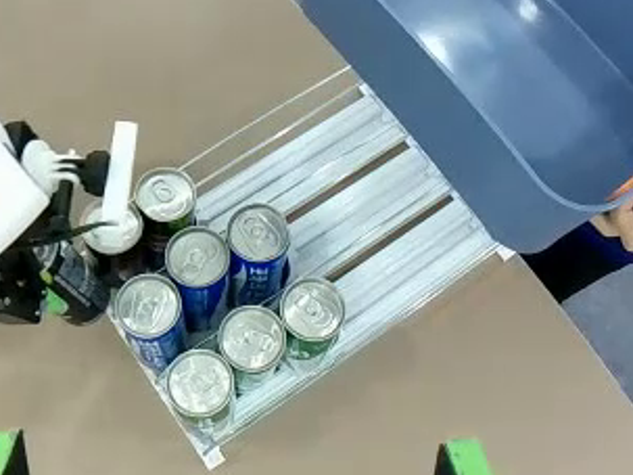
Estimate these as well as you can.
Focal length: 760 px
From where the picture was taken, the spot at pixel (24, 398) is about 67 centimetres away.
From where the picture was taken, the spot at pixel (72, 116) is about 78 centimetres away.
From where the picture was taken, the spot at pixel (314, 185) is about 77 centimetres away.
